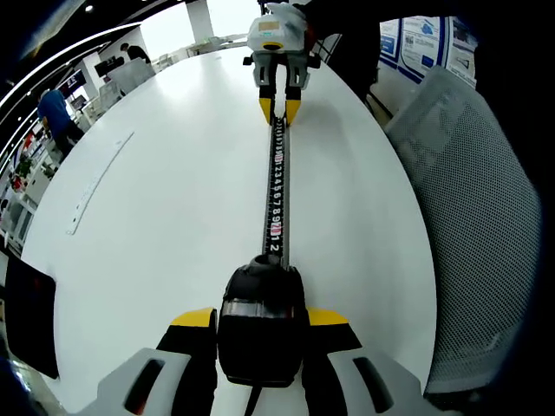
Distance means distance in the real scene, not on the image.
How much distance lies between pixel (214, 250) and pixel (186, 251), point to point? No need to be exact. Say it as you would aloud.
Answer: Three centimetres.
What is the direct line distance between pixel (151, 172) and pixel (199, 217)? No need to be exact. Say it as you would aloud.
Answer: Fifteen centimetres.
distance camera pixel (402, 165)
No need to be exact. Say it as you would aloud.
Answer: Twenty-six centimetres.
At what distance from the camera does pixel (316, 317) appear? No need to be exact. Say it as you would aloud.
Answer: Nine centimetres.
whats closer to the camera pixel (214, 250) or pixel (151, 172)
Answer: Pixel (214, 250).
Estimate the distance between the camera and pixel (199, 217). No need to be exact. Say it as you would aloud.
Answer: Twenty centimetres.
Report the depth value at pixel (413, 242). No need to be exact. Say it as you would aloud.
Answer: Seventeen centimetres.
